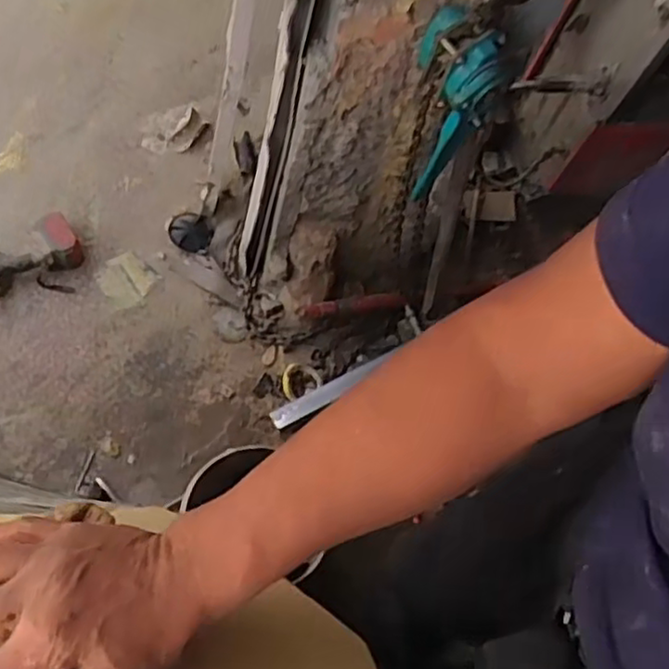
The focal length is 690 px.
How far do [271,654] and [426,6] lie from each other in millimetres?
944

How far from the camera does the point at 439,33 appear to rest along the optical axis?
1.047 metres

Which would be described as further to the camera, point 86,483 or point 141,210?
point 141,210

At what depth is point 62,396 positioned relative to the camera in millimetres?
1462

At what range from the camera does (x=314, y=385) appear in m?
1.534

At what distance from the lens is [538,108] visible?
191.1cm

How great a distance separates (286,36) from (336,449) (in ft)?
2.893

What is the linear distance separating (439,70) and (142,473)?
0.958 m

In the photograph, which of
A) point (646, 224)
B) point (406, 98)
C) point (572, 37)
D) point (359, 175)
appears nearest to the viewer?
point (646, 224)

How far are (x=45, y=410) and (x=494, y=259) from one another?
3.761 feet

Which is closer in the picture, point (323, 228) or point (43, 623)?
point (43, 623)

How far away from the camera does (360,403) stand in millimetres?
424

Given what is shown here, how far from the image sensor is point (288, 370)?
1.544 metres

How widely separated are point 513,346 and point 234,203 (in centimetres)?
142.1

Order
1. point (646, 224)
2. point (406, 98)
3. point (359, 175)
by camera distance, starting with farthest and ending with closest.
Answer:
point (359, 175), point (406, 98), point (646, 224)

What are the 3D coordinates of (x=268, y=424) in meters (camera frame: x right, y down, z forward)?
(-0.144, 0.197, 1.506)

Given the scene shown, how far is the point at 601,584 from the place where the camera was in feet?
1.362

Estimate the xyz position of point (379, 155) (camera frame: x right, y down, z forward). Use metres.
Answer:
(0.084, -0.338, 1.345)

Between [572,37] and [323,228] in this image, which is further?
[572,37]

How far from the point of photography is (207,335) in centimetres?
159.0

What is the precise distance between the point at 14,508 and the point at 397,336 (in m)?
1.139

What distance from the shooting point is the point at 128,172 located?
173.6 centimetres

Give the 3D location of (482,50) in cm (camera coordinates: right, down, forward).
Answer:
(20.5, -39.7, 101.5)
